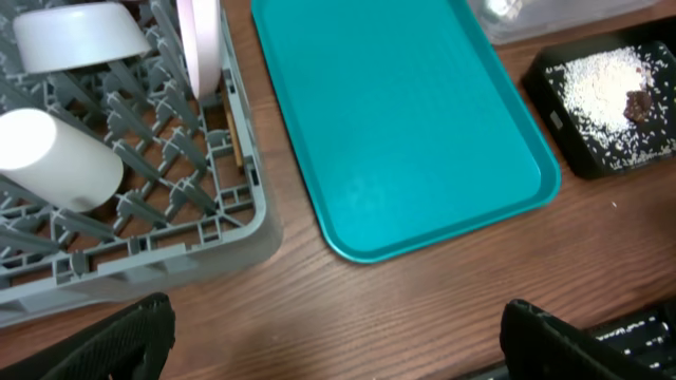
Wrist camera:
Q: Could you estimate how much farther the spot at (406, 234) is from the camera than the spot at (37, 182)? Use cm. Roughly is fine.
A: 11
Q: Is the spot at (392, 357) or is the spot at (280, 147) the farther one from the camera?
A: spot at (280, 147)
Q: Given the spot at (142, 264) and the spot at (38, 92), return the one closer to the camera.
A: spot at (142, 264)
